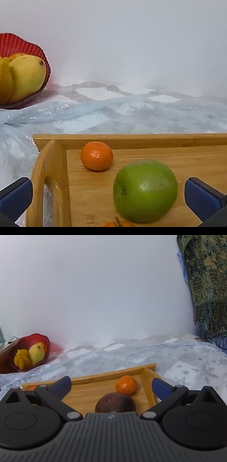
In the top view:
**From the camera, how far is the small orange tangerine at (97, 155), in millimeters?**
272 millimeters

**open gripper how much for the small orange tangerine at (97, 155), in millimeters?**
38 millimeters

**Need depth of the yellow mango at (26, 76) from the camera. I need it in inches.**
16.7 inches

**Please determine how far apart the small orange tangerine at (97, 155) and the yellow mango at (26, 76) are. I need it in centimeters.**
23.6 centimeters

